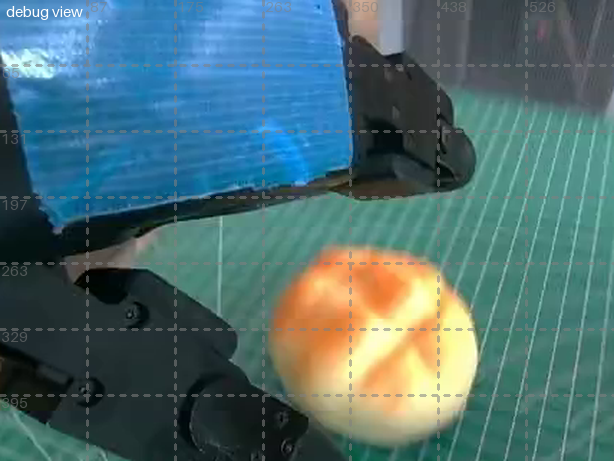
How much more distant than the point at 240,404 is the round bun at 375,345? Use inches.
4

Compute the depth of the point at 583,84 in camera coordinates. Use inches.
55

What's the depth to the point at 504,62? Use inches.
56

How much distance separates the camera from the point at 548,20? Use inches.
52

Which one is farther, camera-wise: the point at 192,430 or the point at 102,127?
point at 192,430

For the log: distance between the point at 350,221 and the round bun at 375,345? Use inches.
5

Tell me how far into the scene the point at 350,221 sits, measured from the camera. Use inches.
12

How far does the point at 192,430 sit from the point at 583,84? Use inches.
61

